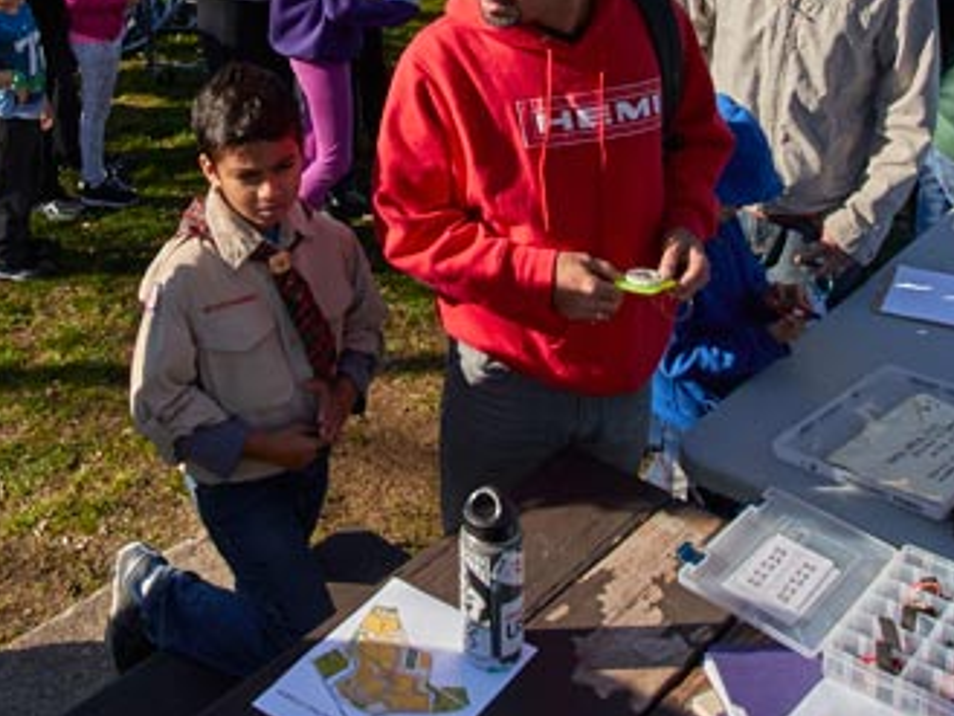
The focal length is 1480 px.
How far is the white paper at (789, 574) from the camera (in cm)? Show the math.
Endpoints: (749, 555), (822, 595)
Physical span ≈ 14.4 cm
Apparent span = sqrt((822 - 749)^2 + (595 - 555)^2) = 83 px
Distance = focal length * physical span / apparent span = 1480 * 14.4 / 83 = 256.8 cm
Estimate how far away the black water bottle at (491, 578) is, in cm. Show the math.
Endpoints: (487, 486), (496, 671)
Physical span ≈ 28.9 cm
Apparent span = sqrt((496 - 487)^2 + (671 - 486)^2) = 185 px
Distance = focal length * physical span / apparent span = 1480 * 28.9 / 185 = 231.2 cm
